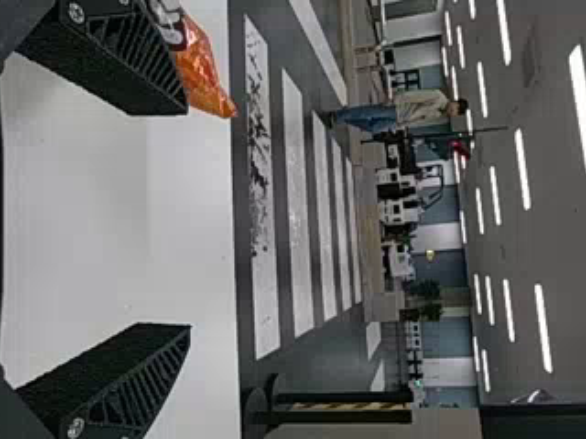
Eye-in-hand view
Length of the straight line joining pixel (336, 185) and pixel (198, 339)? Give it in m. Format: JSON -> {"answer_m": 4.75}
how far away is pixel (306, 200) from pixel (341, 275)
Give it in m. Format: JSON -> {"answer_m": 1.52}
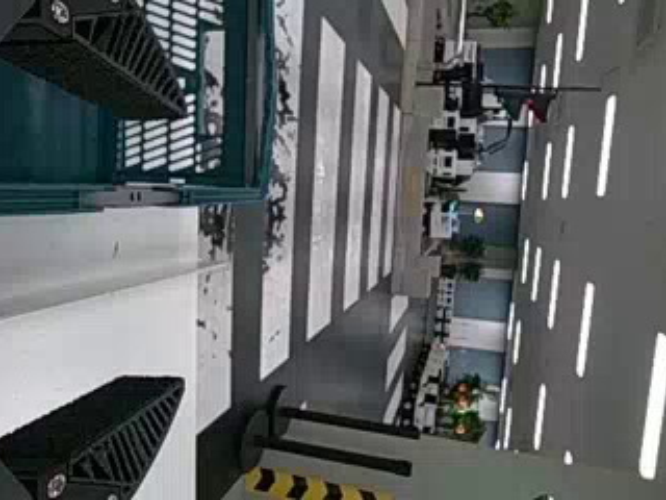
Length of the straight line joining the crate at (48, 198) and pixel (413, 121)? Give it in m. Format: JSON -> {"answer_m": 6.96}
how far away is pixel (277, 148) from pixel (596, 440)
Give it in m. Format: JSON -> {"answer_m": 4.88}
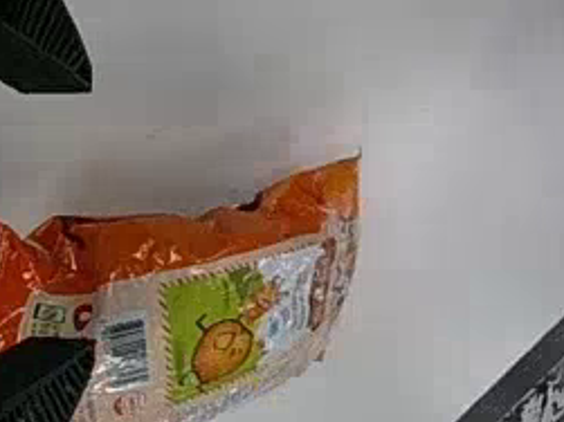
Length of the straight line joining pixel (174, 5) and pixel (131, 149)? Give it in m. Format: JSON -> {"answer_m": 0.08}
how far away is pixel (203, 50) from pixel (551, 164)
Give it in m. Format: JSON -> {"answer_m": 0.34}
